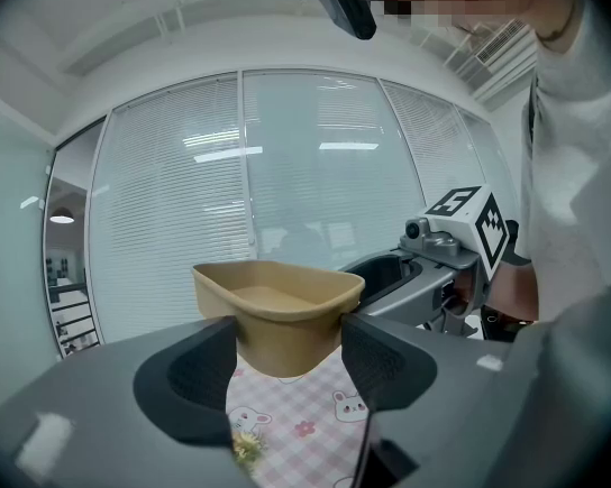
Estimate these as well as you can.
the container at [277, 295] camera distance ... 15.9 centimeters
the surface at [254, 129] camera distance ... 79.3 centimeters
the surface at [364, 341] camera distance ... 7.2 centimeters
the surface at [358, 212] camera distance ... 87.9 centimeters
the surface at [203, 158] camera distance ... 74.7 centimeters
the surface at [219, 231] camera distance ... 75.1 centimeters
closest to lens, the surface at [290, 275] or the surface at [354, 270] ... The surface at [290, 275]
